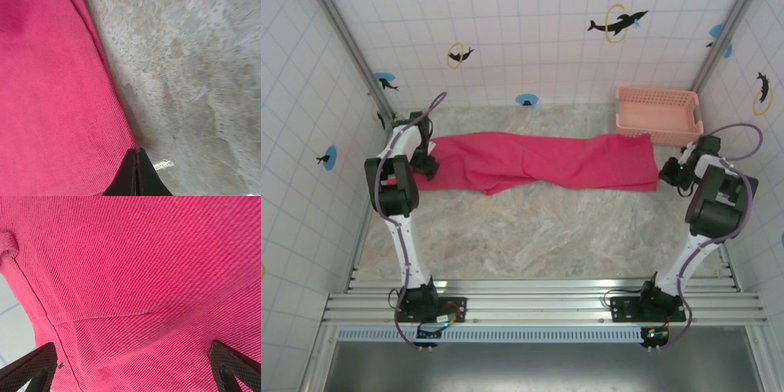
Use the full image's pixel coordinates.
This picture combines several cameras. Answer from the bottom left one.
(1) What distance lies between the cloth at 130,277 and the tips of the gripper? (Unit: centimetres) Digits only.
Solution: 4.4
